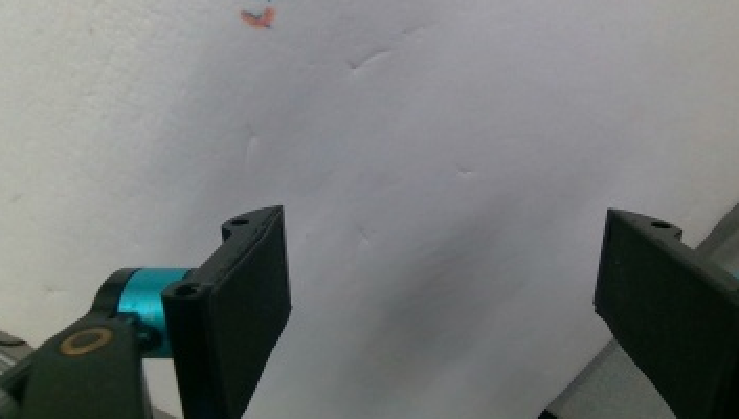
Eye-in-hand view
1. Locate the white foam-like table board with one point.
(x=478, y=120)
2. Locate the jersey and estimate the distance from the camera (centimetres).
not in the image
